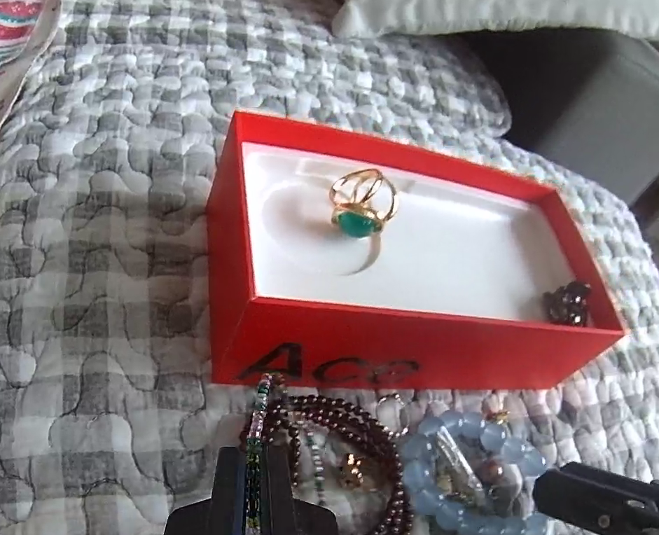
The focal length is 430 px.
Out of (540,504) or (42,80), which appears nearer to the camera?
(540,504)

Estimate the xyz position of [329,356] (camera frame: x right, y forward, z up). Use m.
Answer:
(0.000, 0.181, -0.031)

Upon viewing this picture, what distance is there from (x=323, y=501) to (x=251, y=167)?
0.434 feet

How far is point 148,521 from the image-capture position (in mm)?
144

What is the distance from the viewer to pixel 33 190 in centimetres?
21.2

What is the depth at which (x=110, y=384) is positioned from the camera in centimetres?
16.8

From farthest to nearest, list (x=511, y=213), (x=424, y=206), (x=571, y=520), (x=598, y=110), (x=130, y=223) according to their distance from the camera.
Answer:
(x=598, y=110), (x=511, y=213), (x=424, y=206), (x=130, y=223), (x=571, y=520)

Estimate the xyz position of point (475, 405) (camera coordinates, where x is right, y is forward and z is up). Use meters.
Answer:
(0.070, 0.230, -0.063)

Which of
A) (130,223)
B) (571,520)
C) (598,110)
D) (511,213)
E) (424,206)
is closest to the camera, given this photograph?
(571,520)

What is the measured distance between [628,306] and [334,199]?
0.263 meters

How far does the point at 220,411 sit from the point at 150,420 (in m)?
0.027

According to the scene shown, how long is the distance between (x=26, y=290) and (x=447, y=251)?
0.181 m

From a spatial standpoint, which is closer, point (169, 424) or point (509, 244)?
point (169, 424)

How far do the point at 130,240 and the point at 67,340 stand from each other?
0.056m

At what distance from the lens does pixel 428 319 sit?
0.558 ft

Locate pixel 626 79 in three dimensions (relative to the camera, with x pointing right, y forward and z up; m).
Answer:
(0.281, 0.401, 0.180)

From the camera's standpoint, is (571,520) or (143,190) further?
(143,190)

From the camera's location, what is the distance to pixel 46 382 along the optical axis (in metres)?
0.160

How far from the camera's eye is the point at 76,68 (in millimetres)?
280

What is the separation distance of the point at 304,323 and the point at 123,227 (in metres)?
0.104

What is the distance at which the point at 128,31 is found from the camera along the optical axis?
346mm

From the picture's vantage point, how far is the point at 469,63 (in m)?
0.524

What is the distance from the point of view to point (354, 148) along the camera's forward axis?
22.4 centimetres
